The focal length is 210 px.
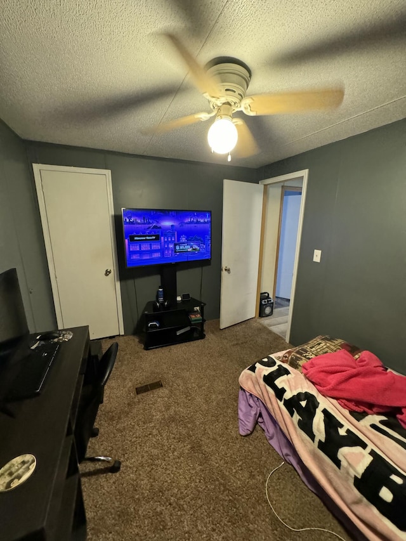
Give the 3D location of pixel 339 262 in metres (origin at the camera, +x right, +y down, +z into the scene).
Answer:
(1.38, -0.08, 2.12)

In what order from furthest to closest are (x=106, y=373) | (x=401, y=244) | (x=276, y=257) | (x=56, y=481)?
1. (x=276, y=257)
2. (x=401, y=244)
3. (x=106, y=373)
4. (x=56, y=481)

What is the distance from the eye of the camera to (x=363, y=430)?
1.13 m

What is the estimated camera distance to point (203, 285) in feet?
10.7

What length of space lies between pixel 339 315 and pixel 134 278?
7.99 ft

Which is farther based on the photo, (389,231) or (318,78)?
(389,231)

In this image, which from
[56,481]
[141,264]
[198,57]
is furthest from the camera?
[141,264]

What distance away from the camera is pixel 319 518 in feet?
3.79

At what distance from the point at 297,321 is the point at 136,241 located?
7.26ft

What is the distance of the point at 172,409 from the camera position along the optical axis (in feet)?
5.86

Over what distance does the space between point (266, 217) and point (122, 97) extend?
2647mm

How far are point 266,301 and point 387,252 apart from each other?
1.97 metres

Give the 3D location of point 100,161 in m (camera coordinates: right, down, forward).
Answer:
(-1.18, -1.26, 2.42)

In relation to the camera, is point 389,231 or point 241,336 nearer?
point 389,231

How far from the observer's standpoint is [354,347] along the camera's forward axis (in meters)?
1.74

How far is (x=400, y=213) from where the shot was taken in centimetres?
167

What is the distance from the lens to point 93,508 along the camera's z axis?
3.84 feet

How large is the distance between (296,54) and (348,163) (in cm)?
134

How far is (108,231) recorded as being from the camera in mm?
2566

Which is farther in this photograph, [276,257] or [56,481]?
[276,257]

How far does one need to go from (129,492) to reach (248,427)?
0.86 metres

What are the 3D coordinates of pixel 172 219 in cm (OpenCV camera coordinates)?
(-38, -63, 262)

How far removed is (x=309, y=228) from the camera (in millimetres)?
2404
